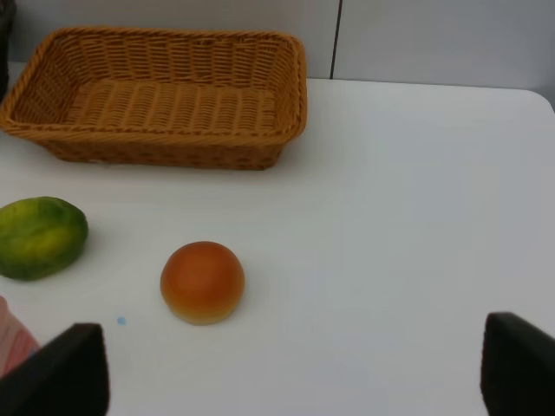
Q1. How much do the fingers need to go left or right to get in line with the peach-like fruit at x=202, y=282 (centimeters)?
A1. left by 5.8

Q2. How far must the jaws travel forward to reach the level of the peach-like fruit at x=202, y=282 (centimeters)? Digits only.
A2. 24.0

